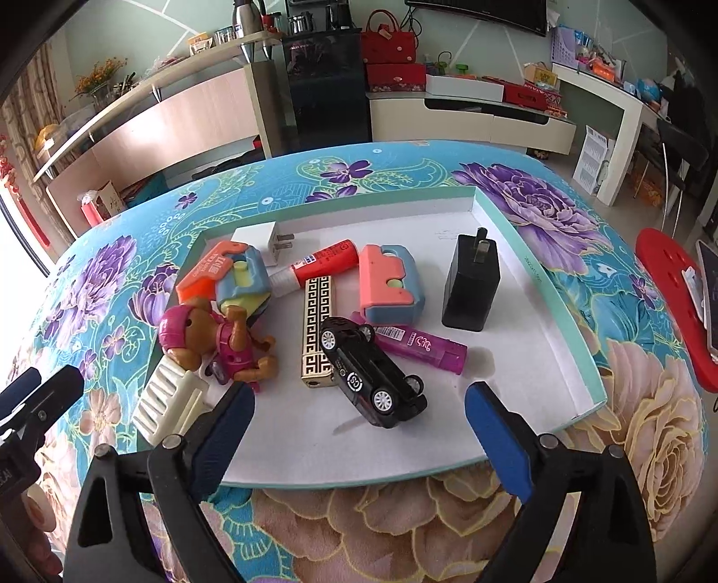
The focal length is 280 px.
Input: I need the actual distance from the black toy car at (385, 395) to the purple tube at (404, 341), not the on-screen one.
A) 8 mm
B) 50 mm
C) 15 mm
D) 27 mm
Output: B)
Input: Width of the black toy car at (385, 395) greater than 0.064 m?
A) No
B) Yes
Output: A)
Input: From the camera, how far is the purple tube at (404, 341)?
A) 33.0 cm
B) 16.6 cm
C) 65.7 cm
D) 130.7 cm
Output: B)
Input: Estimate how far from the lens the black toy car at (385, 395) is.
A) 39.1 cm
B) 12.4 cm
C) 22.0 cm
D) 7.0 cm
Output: B)
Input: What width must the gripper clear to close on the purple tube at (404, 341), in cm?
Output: 1.8 cm
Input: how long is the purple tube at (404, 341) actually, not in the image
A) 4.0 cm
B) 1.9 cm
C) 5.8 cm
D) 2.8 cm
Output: C)
